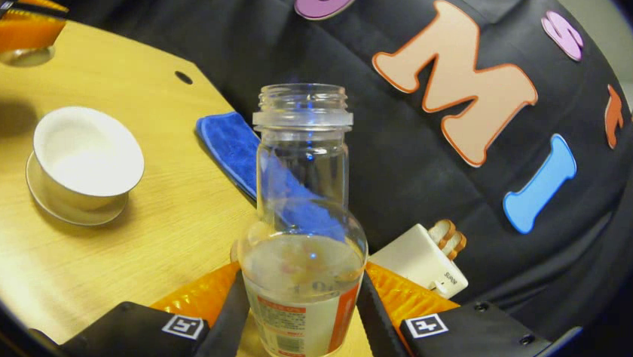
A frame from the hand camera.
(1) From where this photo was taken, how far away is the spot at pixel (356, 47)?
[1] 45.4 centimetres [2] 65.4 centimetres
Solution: 1
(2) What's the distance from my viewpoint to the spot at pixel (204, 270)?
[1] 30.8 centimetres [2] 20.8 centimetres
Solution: 2
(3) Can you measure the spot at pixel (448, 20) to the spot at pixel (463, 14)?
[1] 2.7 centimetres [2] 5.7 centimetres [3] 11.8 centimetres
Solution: 2
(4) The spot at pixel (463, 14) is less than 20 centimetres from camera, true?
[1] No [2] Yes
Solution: 1
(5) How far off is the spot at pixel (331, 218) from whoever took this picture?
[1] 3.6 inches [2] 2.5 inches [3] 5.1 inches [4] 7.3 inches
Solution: 1
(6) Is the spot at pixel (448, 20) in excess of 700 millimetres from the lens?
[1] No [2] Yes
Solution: 1
